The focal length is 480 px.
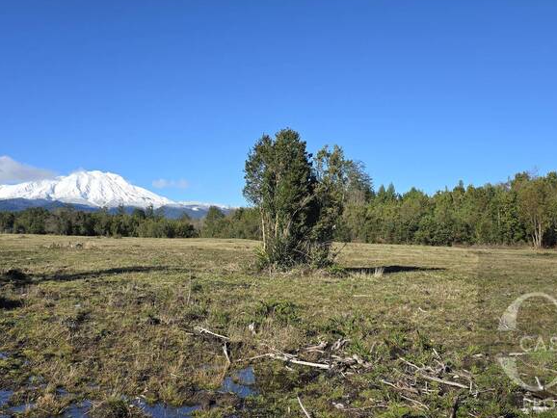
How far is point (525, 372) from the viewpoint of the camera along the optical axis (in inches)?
323

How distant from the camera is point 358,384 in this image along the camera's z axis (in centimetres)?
770

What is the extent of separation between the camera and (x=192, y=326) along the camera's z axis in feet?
37.5

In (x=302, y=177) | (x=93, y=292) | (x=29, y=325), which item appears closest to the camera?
(x=29, y=325)

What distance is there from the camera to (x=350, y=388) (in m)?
7.55

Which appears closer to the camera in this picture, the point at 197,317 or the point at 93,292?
the point at 197,317

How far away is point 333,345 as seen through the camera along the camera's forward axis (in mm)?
9619

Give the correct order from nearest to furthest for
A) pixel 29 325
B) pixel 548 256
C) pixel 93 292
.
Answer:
pixel 29 325
pixel 93 292
pixel 548 256

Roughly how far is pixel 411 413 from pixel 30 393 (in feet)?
17.8

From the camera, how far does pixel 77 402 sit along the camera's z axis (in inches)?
268

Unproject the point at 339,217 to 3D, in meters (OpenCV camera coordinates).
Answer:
(3.15, 0.42, 24.76)

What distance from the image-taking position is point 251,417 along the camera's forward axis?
21.4 feet

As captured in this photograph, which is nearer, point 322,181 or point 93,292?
point 93,292

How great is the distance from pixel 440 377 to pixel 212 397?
3653mm

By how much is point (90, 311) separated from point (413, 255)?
143ft

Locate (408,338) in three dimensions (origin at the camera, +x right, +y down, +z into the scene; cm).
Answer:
(281, 281, 1045)

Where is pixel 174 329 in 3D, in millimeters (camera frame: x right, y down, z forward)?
(-2383, 2783, 11052)

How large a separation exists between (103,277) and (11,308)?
7.55 metres

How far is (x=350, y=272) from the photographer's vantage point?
25.3 m

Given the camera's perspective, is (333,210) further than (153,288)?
Yes

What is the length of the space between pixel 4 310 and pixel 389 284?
14.2m

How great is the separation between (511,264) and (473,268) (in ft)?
23.3

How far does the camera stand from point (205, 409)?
22.0ft
